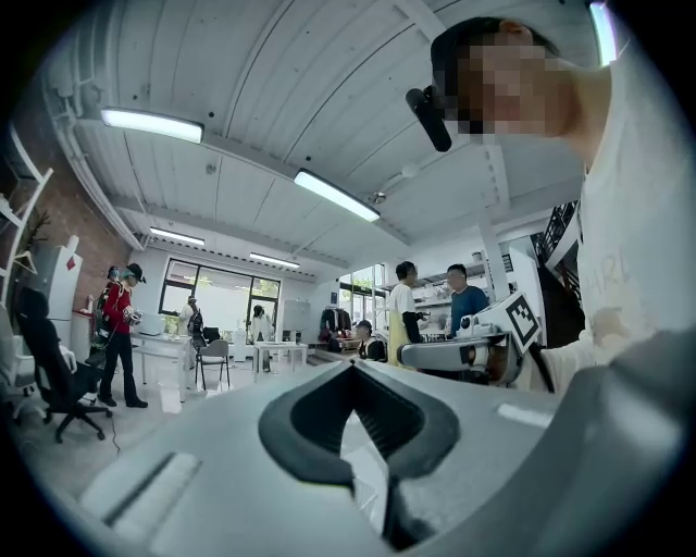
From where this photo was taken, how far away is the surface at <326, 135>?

134.2 cm.

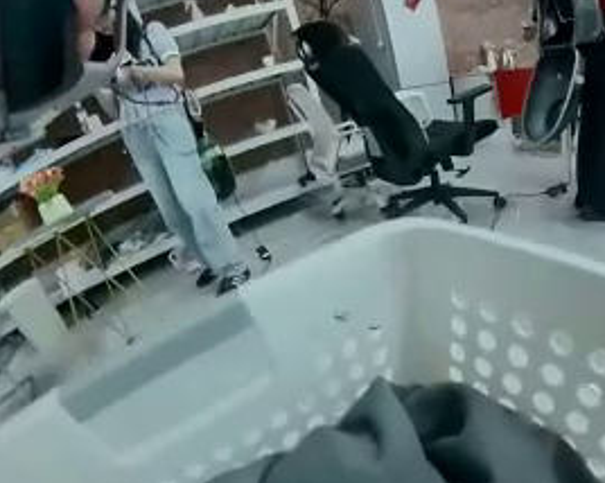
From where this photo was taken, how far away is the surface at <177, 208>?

179.9 cm.

